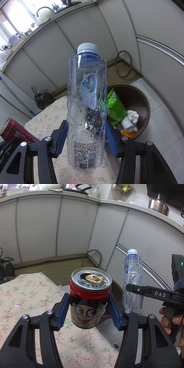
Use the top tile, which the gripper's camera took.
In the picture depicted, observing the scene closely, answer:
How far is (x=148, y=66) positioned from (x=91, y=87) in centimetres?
57.3

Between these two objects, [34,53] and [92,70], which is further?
[34,53]

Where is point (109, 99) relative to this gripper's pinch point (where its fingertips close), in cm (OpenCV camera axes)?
(8.8, -1.2, 27.5)

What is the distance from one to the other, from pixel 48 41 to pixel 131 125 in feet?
2.94

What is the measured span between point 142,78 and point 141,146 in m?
0.78

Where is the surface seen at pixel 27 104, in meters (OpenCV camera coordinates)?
(-0.781, 0.139, 0.844)

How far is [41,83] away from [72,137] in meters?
0.98

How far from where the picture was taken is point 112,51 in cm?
86.4

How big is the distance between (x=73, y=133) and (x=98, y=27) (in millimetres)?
876

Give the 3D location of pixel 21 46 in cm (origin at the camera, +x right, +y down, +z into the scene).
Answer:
(-65.2, -45.4, 53.4)

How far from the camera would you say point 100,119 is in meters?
0.09

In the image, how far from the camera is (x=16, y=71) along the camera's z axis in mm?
669

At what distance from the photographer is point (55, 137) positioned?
7.2 cm

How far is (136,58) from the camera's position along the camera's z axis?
0.58 meters

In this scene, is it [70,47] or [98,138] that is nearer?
[98,138]

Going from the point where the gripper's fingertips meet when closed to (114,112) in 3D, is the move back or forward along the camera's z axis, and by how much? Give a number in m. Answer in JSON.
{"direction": "forward", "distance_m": 0.265}

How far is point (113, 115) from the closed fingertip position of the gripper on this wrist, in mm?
294

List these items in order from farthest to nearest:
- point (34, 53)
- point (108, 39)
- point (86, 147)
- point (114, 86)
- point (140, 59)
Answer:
point (108, 39), point (34, 53), point (140, 59), point (114, 86), point (86, 147)

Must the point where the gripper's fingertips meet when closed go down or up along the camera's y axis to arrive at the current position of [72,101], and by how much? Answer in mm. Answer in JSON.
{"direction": "up", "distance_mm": 37}

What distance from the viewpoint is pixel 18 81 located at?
0.75 meters

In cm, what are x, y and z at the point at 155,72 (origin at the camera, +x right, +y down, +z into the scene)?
(40.2, -13.1, 43.9)

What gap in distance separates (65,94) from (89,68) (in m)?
0.95

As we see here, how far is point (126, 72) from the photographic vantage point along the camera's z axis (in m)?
0.83

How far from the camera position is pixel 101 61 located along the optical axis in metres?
0.10

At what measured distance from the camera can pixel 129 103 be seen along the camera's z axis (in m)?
0.44

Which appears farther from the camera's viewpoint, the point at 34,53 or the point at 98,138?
the point at 34,53

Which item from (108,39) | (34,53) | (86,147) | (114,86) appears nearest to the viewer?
(86,147)
